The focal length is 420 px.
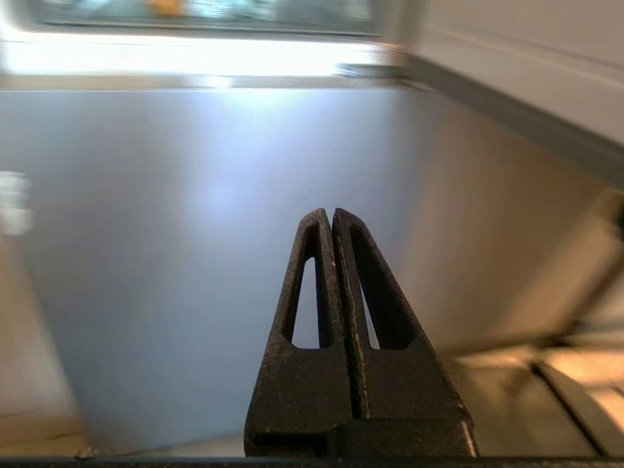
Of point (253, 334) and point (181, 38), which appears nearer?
point (181, 38)

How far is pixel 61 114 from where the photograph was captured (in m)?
0.511

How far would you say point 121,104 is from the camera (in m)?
0.530

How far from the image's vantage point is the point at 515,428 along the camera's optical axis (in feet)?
3.656

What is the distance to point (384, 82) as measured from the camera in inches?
25.79

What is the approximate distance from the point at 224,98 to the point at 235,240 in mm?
239

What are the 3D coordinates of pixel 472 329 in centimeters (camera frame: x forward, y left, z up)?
(127.0, -48.0, -28.7)

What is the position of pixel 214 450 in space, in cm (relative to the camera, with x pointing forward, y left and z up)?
(96.2, 22.8, -50.6)

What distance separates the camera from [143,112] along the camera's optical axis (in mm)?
545

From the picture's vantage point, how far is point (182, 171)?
606 millimetres

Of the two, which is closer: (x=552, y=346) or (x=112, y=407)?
(x=112, y=407)

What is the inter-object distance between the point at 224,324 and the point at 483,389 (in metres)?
0.815

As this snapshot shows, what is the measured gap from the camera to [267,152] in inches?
25.06

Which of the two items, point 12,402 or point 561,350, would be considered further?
point 561,350

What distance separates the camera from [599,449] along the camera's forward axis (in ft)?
3.579

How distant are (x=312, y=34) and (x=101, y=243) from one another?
45.3 centimetres

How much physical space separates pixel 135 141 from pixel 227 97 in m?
0.138

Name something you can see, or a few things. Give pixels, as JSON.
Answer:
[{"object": "potato", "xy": [165, 7]}]
